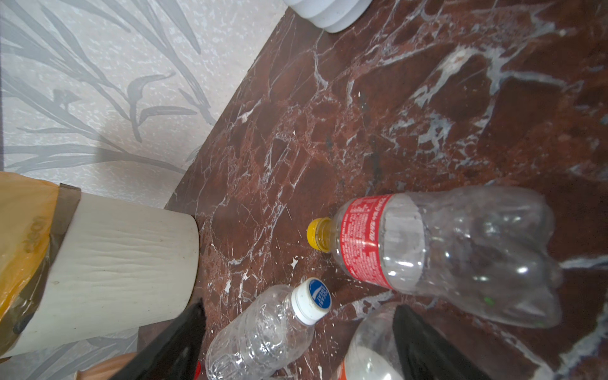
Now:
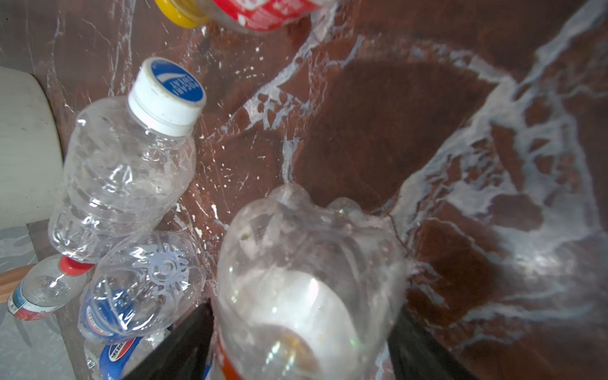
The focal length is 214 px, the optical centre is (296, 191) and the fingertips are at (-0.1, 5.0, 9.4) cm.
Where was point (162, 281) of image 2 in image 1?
out of view
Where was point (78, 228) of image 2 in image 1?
[233, 368]
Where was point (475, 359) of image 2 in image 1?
out of view
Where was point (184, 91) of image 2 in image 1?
[323, 301]
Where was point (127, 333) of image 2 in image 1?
out of view
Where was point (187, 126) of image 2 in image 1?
[319, 320]
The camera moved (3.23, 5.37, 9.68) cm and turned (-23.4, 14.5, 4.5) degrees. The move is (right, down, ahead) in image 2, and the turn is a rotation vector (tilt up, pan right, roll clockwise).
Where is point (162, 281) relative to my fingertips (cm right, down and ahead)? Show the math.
In image 1: out of view, so can't triangulate
Depth by eye ≈ 13.1 cm
Right of the camera ≈ -8.2 cm
Down from the camera ≈ 5.2 cm
Offset = (right, down, depth) - fingertips = (-8.2, 5.2, 13.1) - (-0.1, 5.0, 9.4) = (-8.1, 0.2, 3.7) cm
If I closed now, would that point be between the fingertips? no
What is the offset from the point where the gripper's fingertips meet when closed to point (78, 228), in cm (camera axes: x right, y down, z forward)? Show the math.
In image 1: (233, 368)
Lens distortion: small
Corrected for the turn = (233, 368) rotated by (23.4, -14.5, -4.5) degrees = (199, 267)
Disparity in x = 199 - 78 = 121 px
Pixels from centre = 199 - 296 = -97 px
Depth = (focal length * move right - pixels from centre * move ahead) / disparity = (214 * 3.23 - (-97) * 9.68) / 121 = (691.22 - (-938.96)) / 121 = 1630.18 / 121 = 13.5 cm
Right of the camera = (x - centre x) * depth / focal length = (78 - 296) * 13.5 / 214 = -13.8 cm
Down from the camera = (y - centre y) * depth / focal length = (228 - 191) * 13.5 / 214 = 2.3 cm
Offset = (right, down, depth) - fingertips = (-13.8, 2.3, 13.5) - (-0.1, 5.0, 9.4) = (-13.7, -2.7, 4.1) cm
If I closed now, would that point be between the fingertips? no
